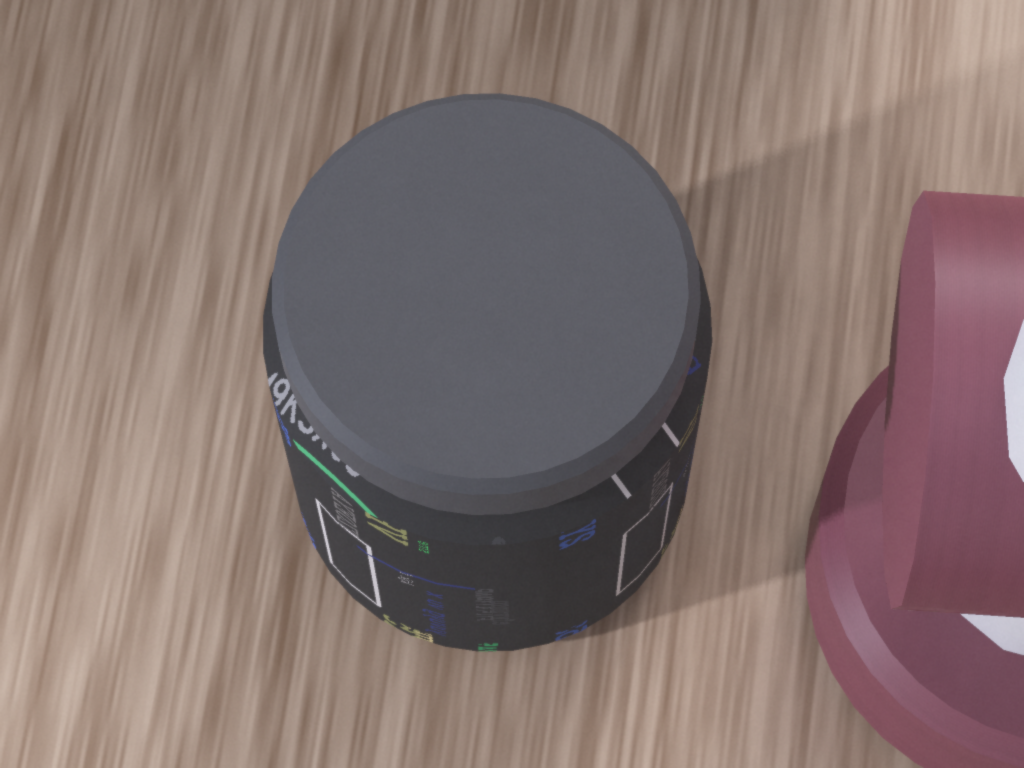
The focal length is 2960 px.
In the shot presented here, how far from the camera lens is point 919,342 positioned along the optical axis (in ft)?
1.460

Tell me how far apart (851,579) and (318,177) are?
0.119 metres

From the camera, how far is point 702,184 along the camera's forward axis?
572 millimetres

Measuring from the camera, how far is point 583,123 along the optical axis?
0.471m

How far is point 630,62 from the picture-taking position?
0.581m

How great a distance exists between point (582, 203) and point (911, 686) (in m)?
0.106

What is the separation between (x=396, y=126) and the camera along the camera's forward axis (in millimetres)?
471

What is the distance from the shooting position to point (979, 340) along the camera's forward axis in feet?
1.399

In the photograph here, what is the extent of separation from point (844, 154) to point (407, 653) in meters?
0.130

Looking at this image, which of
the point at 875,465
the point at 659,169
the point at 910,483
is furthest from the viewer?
the point at 659,169

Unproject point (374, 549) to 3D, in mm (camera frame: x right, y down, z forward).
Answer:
(-23, 27, 491)

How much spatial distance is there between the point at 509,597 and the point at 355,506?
0.041m

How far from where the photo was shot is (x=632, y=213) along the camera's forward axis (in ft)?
1.529

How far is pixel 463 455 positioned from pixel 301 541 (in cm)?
10.3

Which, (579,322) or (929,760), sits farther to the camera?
(929,760)

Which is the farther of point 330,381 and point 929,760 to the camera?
point 929,760

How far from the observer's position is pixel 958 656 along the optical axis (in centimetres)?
50.6

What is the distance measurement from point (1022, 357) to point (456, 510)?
97 mm

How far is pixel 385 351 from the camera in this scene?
45.9 centimetres

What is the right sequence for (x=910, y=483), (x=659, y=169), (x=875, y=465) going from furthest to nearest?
(x=659, y=169) → (x=875, y=465) → (x=910, y=483)

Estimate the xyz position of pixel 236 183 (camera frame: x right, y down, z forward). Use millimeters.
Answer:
(-53, -39, 573)

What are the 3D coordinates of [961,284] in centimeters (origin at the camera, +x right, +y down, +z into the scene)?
(6.5, -1.4, 42.9)
